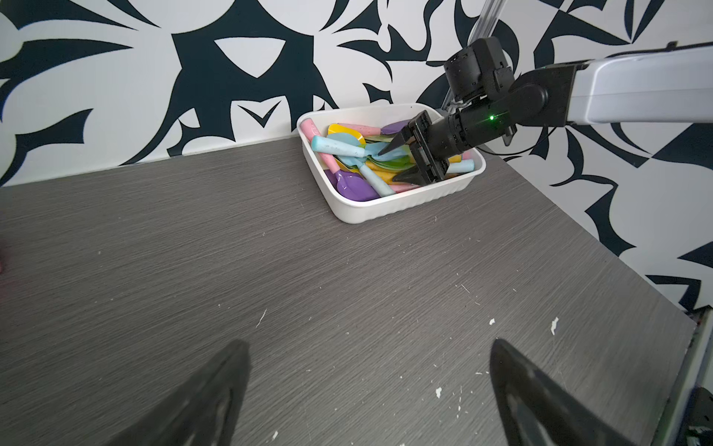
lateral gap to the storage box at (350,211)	0.02 m to the left.
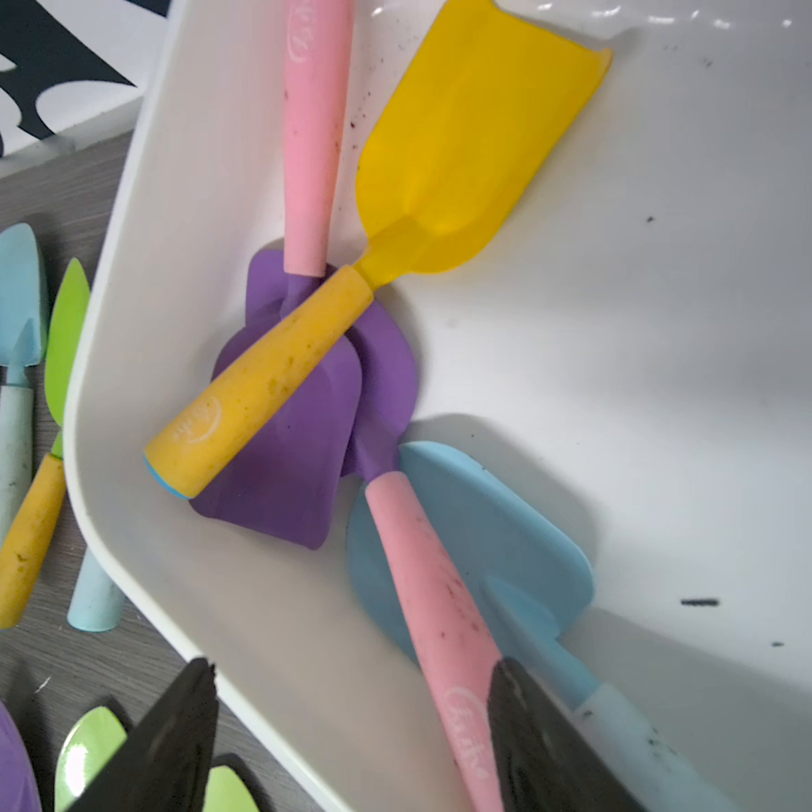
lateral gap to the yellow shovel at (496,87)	0.04 m to the right.
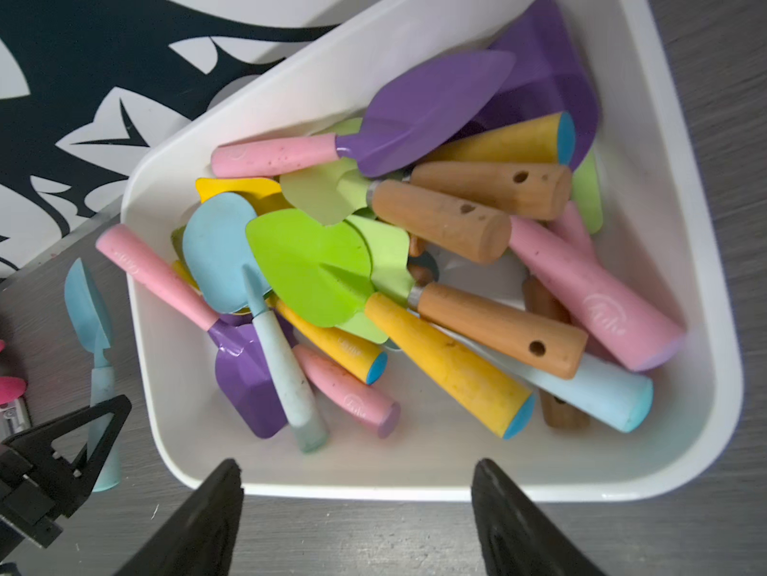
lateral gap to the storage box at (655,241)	0.13 m to the right.
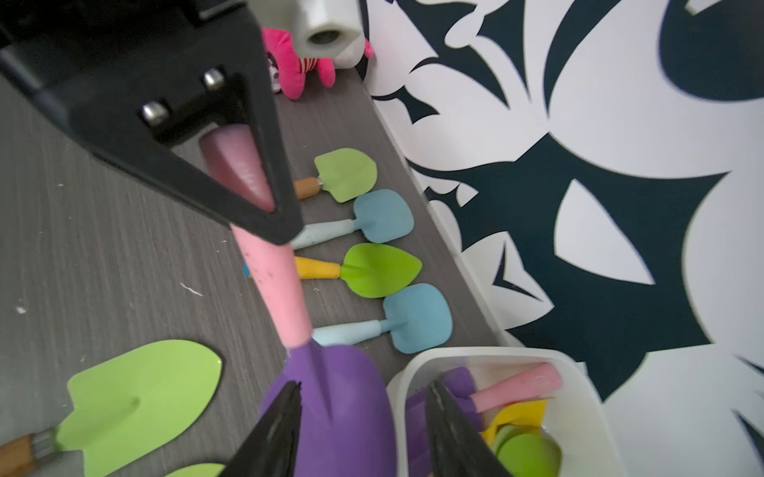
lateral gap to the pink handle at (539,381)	0.18 m to the right.
